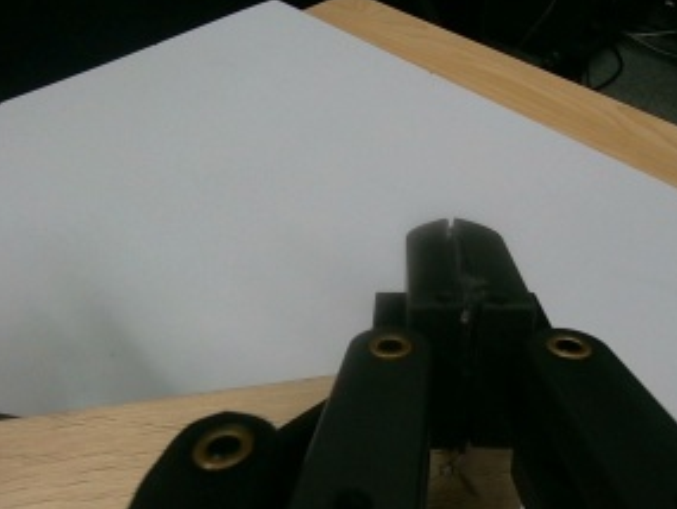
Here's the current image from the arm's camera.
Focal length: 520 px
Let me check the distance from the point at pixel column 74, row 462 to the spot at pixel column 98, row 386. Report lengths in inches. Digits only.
6.9

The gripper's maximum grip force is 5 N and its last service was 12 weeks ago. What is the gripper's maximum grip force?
5 N

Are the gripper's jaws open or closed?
closed

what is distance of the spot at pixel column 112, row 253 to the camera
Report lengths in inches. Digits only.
11.5

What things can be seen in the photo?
black gripper, white sheet, wooden surface, cables

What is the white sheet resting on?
The white sheet is on a light wooden surface.

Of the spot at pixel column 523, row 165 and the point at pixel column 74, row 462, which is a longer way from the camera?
spot at pixel column 523, row 165

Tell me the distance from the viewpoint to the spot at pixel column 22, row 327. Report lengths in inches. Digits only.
10.4

